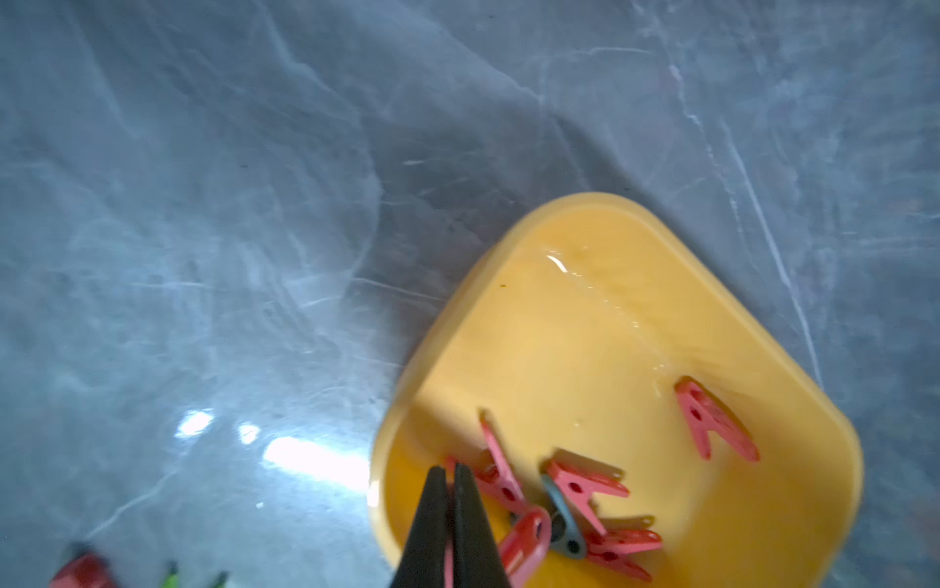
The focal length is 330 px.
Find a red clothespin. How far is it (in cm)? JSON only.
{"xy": [706, 413], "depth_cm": 20.6}
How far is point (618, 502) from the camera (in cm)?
21.5
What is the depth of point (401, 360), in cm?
18.1
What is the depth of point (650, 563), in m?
0.216
